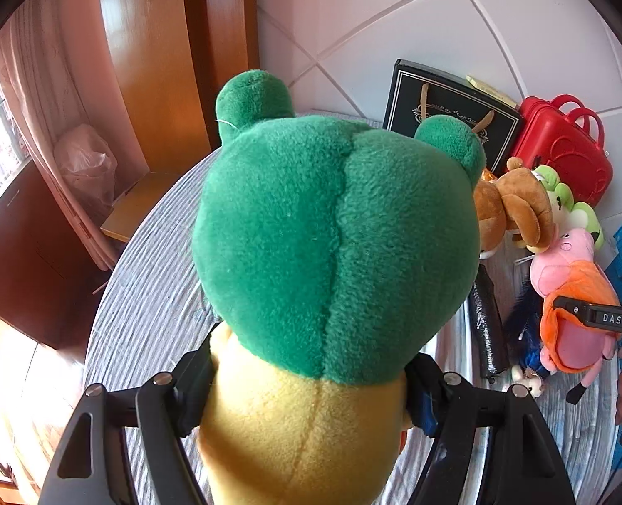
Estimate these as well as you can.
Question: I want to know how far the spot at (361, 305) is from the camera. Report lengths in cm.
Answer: 6.0

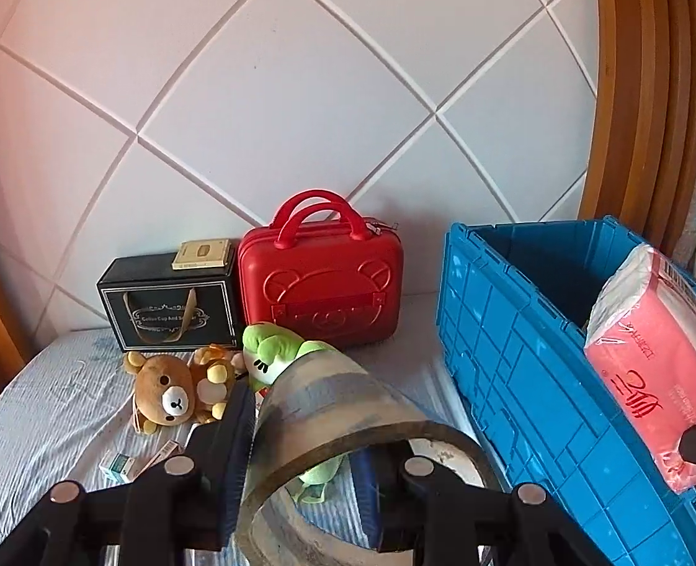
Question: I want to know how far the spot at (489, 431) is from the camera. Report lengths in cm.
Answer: 48.9

